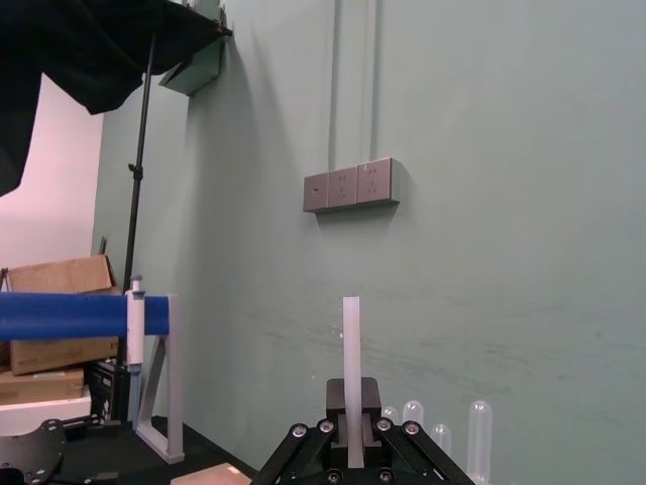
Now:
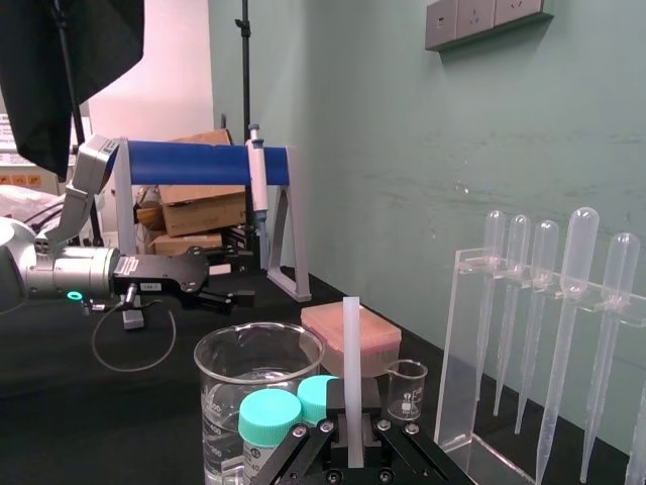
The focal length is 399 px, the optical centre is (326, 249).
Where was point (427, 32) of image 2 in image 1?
[305, 198]
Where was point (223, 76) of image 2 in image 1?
[109, 201]
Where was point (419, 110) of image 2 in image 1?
[299, 260]
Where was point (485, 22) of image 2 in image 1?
[350, 199]
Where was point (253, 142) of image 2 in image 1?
[134, 294]
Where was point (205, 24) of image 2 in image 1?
[96, 151]
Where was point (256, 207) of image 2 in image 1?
[130, 360]
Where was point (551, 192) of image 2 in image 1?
[410, 341]
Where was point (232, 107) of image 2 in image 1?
[115, 232]
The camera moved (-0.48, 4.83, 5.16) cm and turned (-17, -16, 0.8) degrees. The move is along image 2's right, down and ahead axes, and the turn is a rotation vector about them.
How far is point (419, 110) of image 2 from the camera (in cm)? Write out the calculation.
Same point in image 1: (299, 260)
Lens distortion: small
With the camera's turn undone = (299, 260) rotated by (17, 16, -0.8) degrees = (413, 137)
Parallax in y = 137 - 110 = 27 px
Pixels from centre = 137 - 249 = -112 px
Depth = (focal length * move down - pixels from centre * move ahead) / parallax = (399 * 4.83 - (-112) * 5.16) / 27 = (1927.17 - (-577.92)) / 27 = 2505.09 / 27 = 92.8 cm
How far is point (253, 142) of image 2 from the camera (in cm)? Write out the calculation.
Same point in image 1: (134, 294)
Lens distortion: small
With the camera's turn undone = (134, 294) rotated by (17, 16, -0.8) degrees = (257, 177)
Parallax in y = 177 - 142 = 35 px
Pixels from centre = 177 - 249 = -72 px
Depth = (focal length * move down - pixels from centre * move ahead) / parallax = (399 * 4.83 - (-72) * 5.16) / 35 = (1927.17 - (-371.52)) / 35 = 2298.69 / 35 = 65.7 cm
